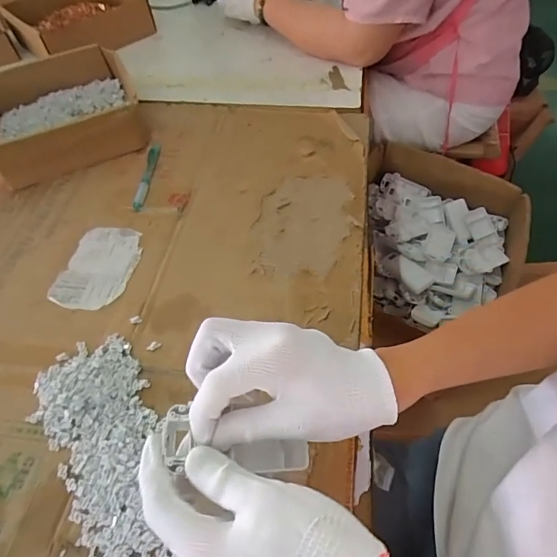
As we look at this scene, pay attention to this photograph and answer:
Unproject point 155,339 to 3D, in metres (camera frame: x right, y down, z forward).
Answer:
(-0.124, 0.062, 0.457)

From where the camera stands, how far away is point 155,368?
439mm

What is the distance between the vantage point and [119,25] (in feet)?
2.595

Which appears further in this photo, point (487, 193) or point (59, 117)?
point (487, 193)

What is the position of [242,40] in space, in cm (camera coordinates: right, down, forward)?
(-6.5, -43.8, 78.7)

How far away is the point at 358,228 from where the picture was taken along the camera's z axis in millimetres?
526

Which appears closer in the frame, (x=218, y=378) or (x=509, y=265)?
(x=218, y=378)

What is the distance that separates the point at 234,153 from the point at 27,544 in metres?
0.481

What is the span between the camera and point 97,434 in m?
0.402

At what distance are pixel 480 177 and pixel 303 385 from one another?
2.126ft

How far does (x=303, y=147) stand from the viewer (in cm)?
61.9

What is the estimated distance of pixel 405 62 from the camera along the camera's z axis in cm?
74.5

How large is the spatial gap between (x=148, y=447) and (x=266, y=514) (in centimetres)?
8.7

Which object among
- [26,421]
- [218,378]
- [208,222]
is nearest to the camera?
[218,378]

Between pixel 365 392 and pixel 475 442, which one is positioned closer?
pixel 365 392

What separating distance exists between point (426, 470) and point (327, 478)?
188 mm

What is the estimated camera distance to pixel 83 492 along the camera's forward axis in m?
0.379

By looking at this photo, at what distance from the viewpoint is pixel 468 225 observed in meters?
0.749

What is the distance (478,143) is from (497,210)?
6.37 inches

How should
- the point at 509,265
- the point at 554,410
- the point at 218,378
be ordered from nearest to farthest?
the point at 218,378, the point at 554,410, the point at 509,265

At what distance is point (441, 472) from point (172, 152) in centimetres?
53.2

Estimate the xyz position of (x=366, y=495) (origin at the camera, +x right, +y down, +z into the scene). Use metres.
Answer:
(0.076, 0.184, 0.369)

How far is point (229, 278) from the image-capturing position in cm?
49.6
